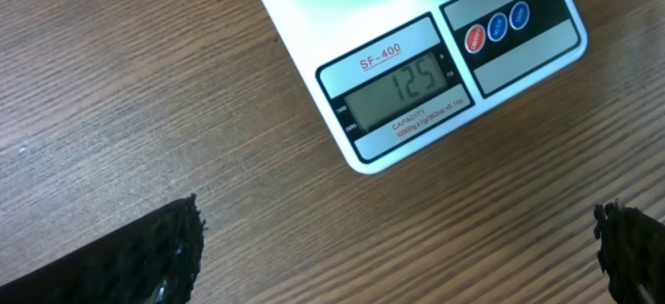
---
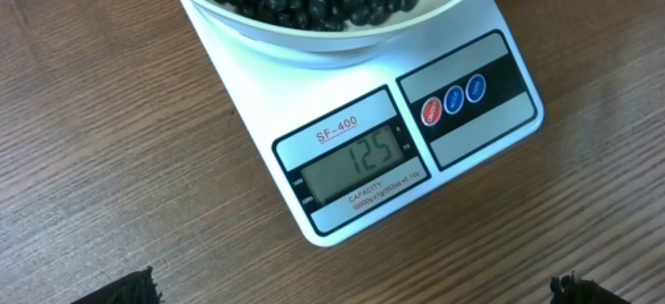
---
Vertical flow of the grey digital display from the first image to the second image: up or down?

down

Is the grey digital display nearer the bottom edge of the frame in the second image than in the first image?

yes

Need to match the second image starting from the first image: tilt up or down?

up

